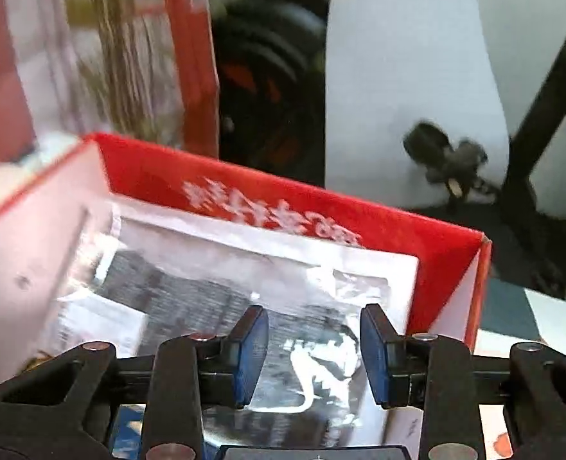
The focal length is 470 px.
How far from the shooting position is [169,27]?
74.4 cm

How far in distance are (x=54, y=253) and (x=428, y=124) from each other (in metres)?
0.566

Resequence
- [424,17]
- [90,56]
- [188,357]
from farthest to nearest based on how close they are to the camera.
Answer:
[424,17]
[90,56]
[188,357]

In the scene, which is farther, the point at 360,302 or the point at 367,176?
the point at 367,176

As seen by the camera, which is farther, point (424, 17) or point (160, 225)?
point (424, 17)

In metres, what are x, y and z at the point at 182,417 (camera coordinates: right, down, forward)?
(-0.015, 0.028, 0.068)

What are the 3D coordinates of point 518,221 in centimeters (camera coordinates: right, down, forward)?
(46.8, -1.2, 87.7)

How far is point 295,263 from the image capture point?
0.307 m

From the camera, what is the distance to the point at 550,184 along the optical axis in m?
1.056

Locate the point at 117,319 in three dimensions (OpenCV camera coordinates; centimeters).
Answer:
(-11.4, 6.2, 31.5)

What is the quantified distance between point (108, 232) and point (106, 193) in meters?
0.033

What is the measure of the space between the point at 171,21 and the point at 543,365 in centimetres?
80.2

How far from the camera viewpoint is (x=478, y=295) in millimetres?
239

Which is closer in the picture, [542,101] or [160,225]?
[160,225]

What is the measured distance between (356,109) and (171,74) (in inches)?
12.83

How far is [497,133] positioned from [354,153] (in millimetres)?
267

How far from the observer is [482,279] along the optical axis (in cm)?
24.8

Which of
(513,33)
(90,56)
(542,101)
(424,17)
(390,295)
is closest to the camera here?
(390,295)

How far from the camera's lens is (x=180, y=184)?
13.83 inches

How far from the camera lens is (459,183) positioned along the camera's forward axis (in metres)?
0.672

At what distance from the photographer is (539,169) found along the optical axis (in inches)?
41.16

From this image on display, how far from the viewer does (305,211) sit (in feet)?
1.032

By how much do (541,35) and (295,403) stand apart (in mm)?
950
